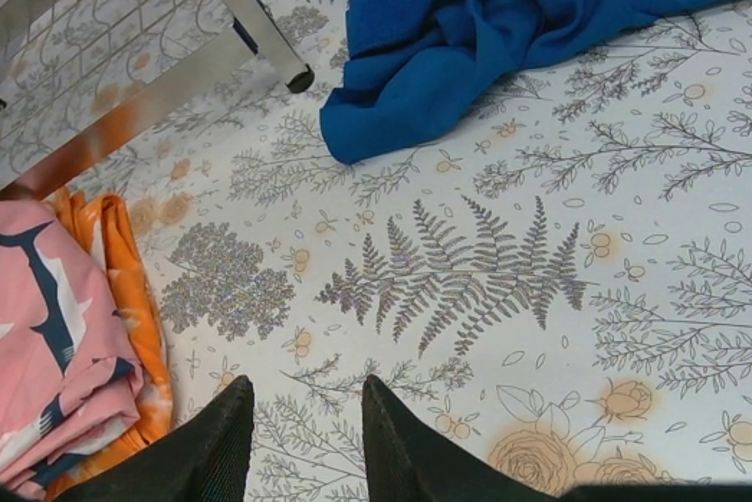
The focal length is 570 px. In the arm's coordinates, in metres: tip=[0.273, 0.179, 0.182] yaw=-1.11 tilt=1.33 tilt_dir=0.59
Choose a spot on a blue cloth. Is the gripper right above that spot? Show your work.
Blue cloth: pixel (436, 32)
Going straight down, the gripper lands at: (471, 475)
Gap right in the picture ≈ 0.019 m, ignoring height (the point only appears left of the landing spot because of the viewpoint)
Gap up in the picture ≈ 0.267 m
Picture right, in the arm's axes = (cos(yaw), sin(yaw)) = (cos(-1.11), sin(-1.11)) = (0.445, -0.896)
Picture up, in the arm's axes = (-sin(yaw), cos(yaw)) = (0.896, 0.445)
Move = gap right * picture right + gap up * picture up = 0.019 * (0.445, -0.896) + 0.267 * (0.896, 0.445) = (0.248, 0.102) m
Target = tip + move = (0.273, 0.179) + (0.248, 0.102) = (0.521, 0.281) m
Distance to move = sqrt(0.248^2 + 0.102^2) = 0.268 m
Lined up (within 0.02 m)? 0.268 >= 0.02, so no
